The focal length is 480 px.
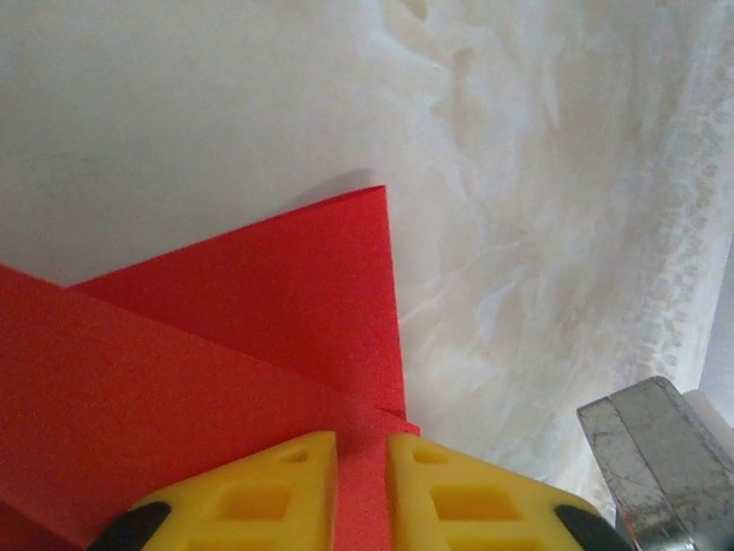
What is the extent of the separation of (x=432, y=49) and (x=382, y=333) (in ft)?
0.193

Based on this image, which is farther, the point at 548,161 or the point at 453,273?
the point at 548,161

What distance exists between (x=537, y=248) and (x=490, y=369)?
0.136ft

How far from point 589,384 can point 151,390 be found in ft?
0.690

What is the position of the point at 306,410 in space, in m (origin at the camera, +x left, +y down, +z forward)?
(0.011, 0.024, 0.084)

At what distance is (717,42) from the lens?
0.910 ft

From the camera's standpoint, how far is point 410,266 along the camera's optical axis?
106 mm

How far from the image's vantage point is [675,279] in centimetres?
32.3

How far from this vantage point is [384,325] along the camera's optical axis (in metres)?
0.097

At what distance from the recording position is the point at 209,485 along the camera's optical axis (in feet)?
0.223

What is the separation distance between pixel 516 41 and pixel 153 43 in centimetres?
9.4

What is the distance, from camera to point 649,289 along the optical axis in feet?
0.898

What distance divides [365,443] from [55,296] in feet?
0.216

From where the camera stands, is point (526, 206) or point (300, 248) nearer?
point (300, 248)

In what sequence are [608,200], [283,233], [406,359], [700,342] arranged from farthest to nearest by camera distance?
1. [700,342]
2. [608,200]
3. [406,359]
4. [283,233]

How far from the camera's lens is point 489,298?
0.135 m

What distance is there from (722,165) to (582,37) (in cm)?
30.5

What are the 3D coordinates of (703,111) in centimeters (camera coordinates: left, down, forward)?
(-20.1, -9.8, 28.6)

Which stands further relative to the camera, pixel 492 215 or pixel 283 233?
pixel 492 215

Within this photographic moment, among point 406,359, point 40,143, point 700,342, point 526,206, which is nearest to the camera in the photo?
point 40,143

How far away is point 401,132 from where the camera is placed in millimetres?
95

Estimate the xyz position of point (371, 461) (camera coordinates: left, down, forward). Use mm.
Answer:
(-1, 40, 101)

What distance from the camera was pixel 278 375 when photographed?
0.257ft
